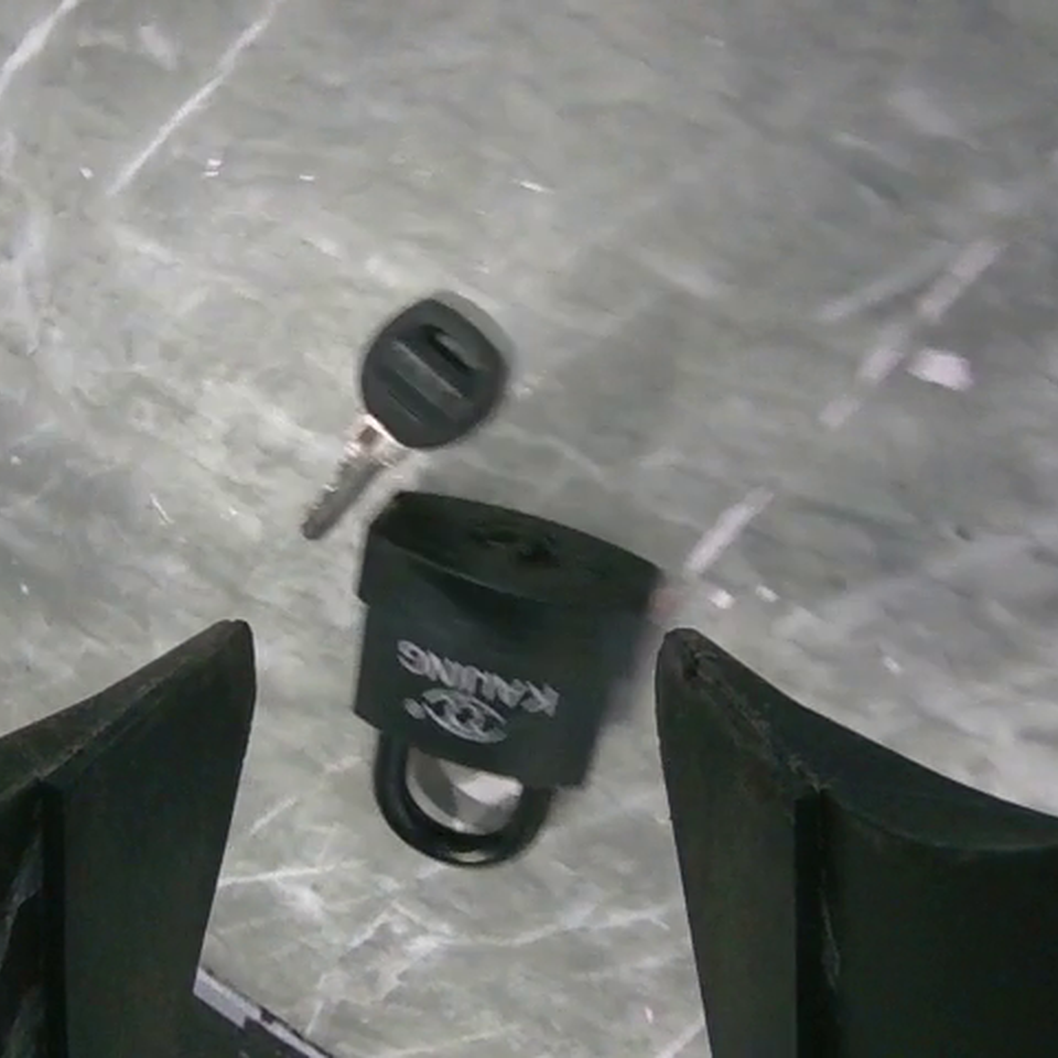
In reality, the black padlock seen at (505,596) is 50 mm wide.
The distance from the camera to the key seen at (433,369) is 187 mm.
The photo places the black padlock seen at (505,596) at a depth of 177 mm.
